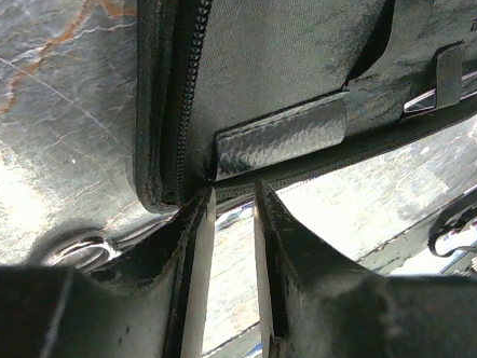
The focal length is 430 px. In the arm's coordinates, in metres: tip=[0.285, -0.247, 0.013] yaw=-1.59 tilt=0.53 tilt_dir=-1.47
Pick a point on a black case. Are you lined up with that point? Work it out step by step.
Black case: pixel (295, 23)
Spot straight below the gripper: (230, 190)
Error right in the picture: about 0.022 m
Error up in the picture: about 0.059 m
Picture right, in the arm's axes = (cos(yaw), sin(yaw)) = (cos(-1.59), sin(-1.59)) = (-0.019, -1.000)
Picture up, in the arm's axes = (-sin(yaw), cos(yaw)) = (1.000, -0.019)
Move = error right * picture right + error up * picture up = 0.022 * (-0.019, -1.000) + 0.059 * (1.000, -0.019) = (0.059, -0.023) m
Goal = tip + move = (0.285, -0.247) + (0.059, -0.023) = (0.344, -0.270) m
Length of the move = sqrt(0.059^2 + (-0.023)^2) = 0.063 m
Lined up (within 0.02 m)? 0.063 >= 0.02, so no
